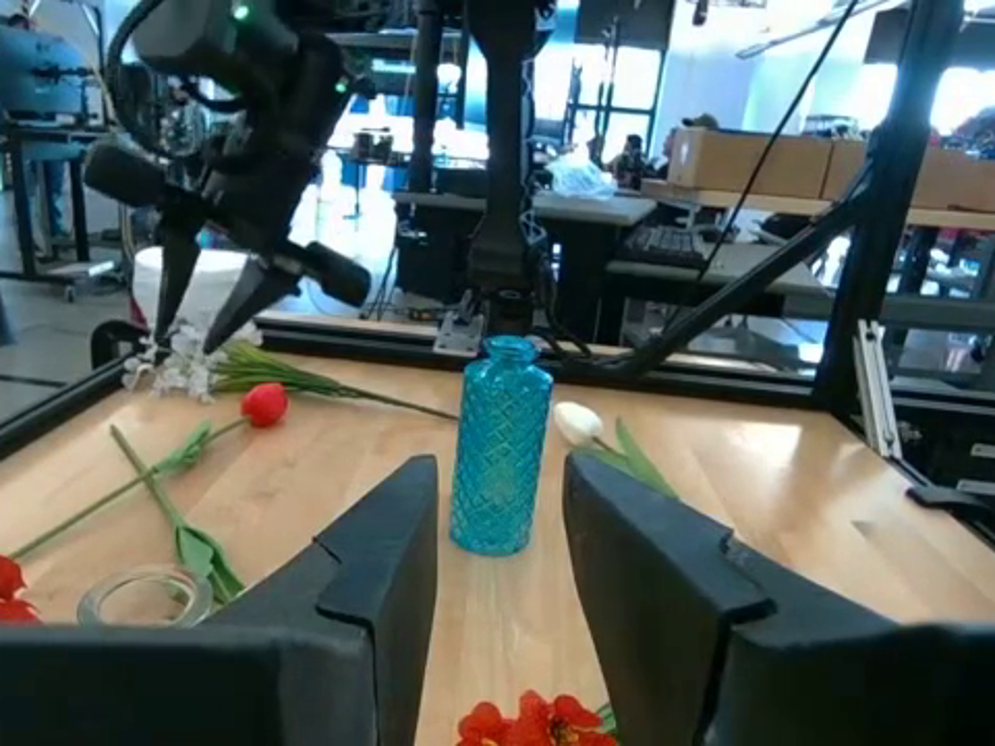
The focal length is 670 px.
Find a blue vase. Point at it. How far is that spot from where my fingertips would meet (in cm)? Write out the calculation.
Where the fingertips would meet: at (501, 496), depth ≈ 11.0 cm
Blue vase: at (508, 386), depth ≈ 39.2 cm
Ahead = object depth − fingertip depth = 39.2 − 11.0 = 28.2 cm
Right of the fingertips ≈ 3.1 cm
Down from the fingertips ≈ -1.5 cm
Total distance = √(ahead² + right² + down²) = √(28.2² + 3.1² + (-1.5)²) = 28.4 cm
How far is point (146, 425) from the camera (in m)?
0.549
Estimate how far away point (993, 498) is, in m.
0.755
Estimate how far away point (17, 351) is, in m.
3.018
